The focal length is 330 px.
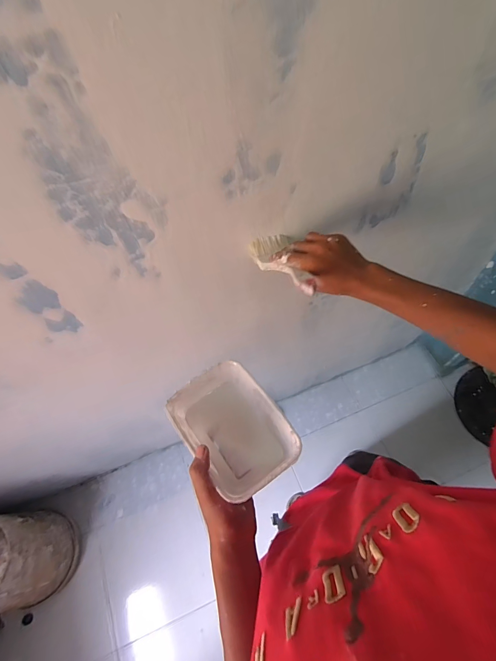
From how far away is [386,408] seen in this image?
4.635 feet

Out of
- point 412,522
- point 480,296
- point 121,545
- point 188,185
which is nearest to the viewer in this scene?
point 412,522

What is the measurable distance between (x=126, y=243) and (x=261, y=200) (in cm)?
20.4

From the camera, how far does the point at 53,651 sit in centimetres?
117.1

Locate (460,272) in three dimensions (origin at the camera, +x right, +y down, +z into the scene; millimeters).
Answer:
(697, -189, 1047)

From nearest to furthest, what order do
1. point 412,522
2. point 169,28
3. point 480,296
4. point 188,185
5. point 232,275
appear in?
point 412,522, point 169,28, point 188,185, point 232,275, point 480,296

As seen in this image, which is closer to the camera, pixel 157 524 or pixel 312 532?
pixel 312 532

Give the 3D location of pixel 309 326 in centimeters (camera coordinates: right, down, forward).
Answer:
(17.5, -1.0, 91.8)

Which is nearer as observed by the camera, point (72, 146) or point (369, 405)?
point (72, 146)

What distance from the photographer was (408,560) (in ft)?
0.715

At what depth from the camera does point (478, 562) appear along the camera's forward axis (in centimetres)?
17.9

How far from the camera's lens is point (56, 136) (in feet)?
1.164

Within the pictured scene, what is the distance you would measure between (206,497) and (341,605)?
0.625 ft

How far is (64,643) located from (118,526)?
15.56 inches

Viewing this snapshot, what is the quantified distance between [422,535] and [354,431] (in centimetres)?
129.1

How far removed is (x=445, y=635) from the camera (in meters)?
0.162

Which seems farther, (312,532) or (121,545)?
(121,545)

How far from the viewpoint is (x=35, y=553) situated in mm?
1065

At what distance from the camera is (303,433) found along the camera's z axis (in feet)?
4.632

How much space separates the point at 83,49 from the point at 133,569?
4.972 feet

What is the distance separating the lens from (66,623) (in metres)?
1.202

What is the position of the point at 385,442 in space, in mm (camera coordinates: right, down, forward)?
(551, 449, 1277)

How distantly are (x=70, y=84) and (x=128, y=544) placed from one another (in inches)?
56.87
